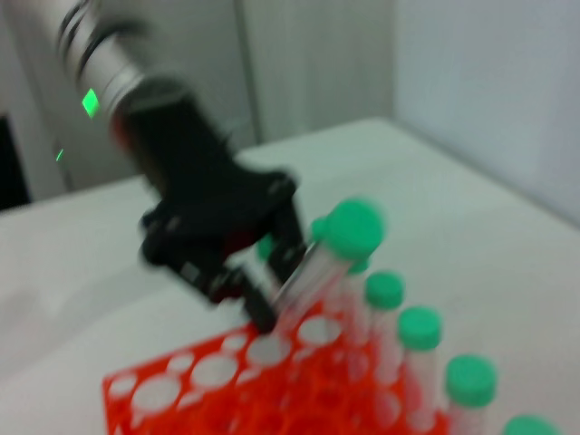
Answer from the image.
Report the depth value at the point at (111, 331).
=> 494 millimetres
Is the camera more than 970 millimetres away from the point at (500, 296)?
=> no
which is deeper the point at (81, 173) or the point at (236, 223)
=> the point at (81, 173)
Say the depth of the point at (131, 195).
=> 730 millimetres
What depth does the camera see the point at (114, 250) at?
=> 614 millimetres
